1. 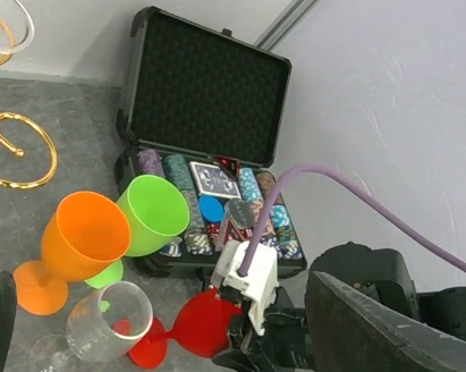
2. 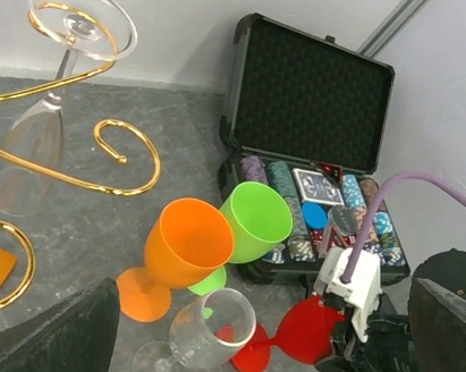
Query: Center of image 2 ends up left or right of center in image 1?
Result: Left.
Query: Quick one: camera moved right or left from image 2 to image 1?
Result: Right.
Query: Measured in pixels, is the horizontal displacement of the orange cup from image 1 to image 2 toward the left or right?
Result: Right.
